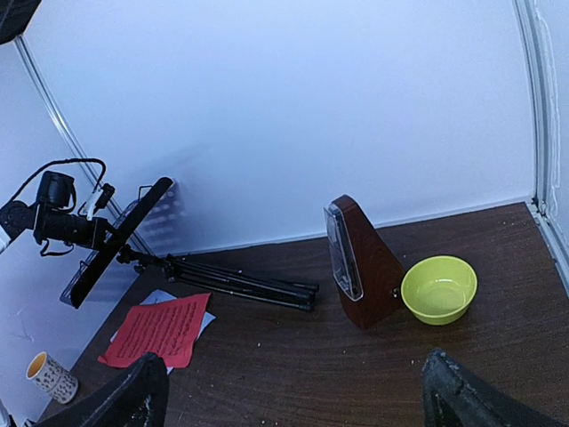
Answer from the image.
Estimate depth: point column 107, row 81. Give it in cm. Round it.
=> The depth is 66 cm.
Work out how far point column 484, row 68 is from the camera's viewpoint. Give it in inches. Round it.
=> Somewhere near 16 in.
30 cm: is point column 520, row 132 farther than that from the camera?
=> yes
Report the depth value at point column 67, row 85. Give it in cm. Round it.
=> It's 70 cm away.
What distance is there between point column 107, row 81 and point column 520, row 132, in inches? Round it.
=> Estimated: 38 in.
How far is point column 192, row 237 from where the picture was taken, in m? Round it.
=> That's 0.89 m.
